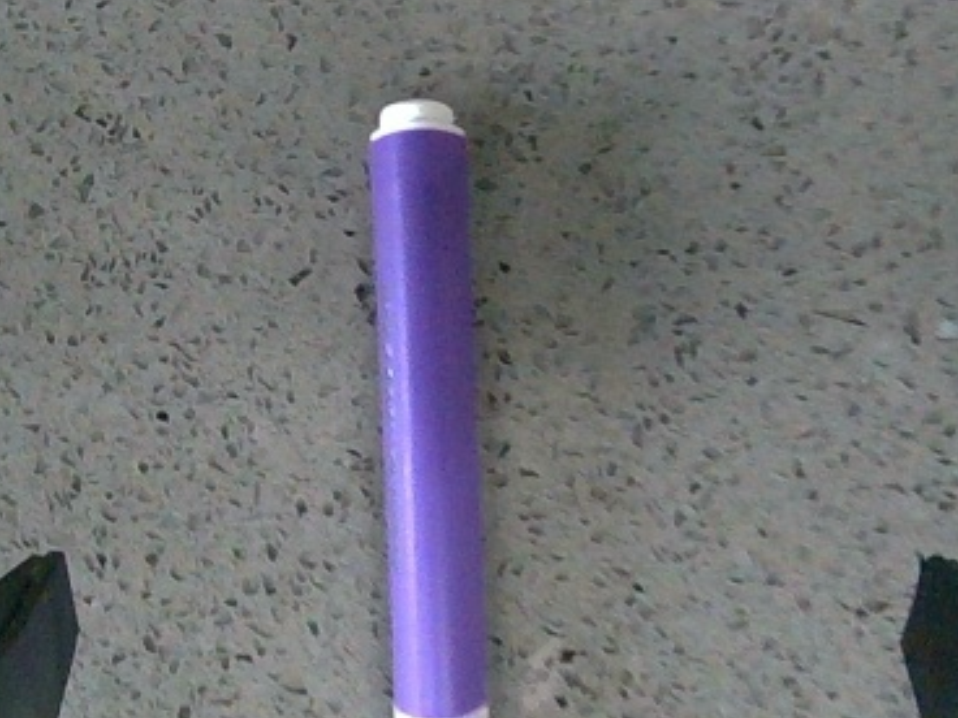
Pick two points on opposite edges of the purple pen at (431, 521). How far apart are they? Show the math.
True span ≈ 1.4 cm
Endpoints: (388, 523), (479, 519)
Span in the image = √((479 − 388)² + (523 − 519)²) = 91 px
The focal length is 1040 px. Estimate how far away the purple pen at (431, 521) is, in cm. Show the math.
Distance from the camera = focal length × true span ÷ span in the image = 1040 × 1.4 ÷ 91 = 16.0 cm
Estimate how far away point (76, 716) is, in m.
0.17
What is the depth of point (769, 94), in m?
0.17
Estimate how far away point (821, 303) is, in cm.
16.7
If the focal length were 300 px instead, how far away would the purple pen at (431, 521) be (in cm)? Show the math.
Distance from the camera = focal length × true span ÷ span in the image = 300 × 1.4 ÷ 91 = 4.6 cm
